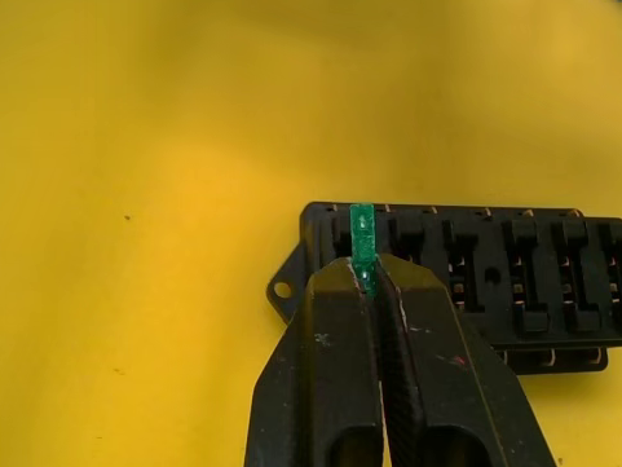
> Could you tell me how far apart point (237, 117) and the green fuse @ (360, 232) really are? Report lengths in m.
approx. 0.074 meters
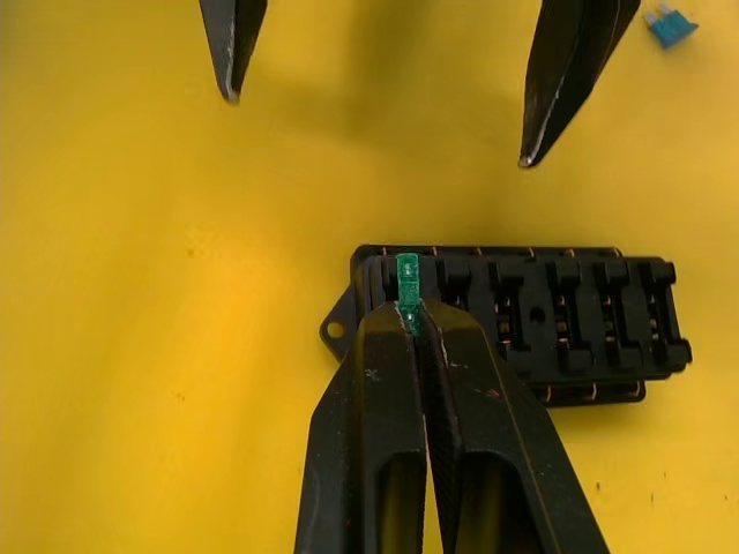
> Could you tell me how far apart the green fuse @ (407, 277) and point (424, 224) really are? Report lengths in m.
approx. 0.050 meters
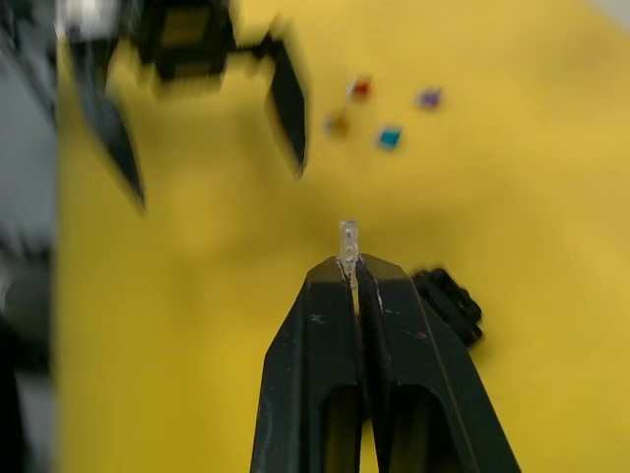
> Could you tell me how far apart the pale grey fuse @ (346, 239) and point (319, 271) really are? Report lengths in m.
approx. 0.023 meters
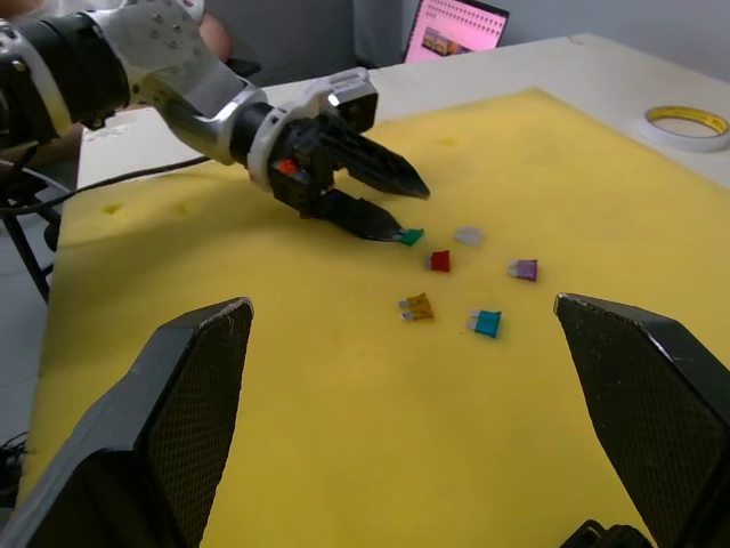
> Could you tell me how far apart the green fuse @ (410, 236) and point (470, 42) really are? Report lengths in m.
approx. 0.875 meters
